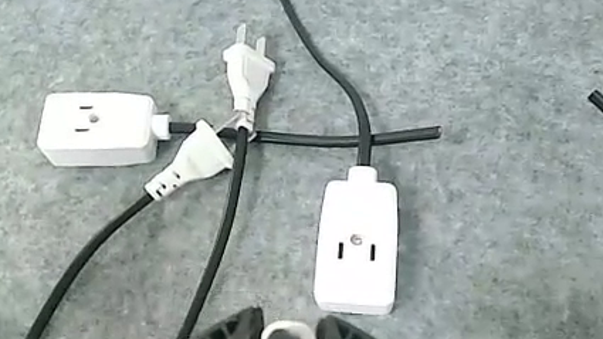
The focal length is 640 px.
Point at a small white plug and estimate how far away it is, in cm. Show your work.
Location: (250, 68)
Edges: (229, 81), (272, 73)
Size in pixels = √((272 - 229)² + (81 - 73)²) = 44 px
Actual size ≈ 2.1 cm
Depth = focal length × actual size / size in pixels = 640 × 2.1 / 44 = 30.5 cm
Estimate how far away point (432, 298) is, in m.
0.25
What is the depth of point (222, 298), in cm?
26.3
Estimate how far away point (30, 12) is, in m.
0.36
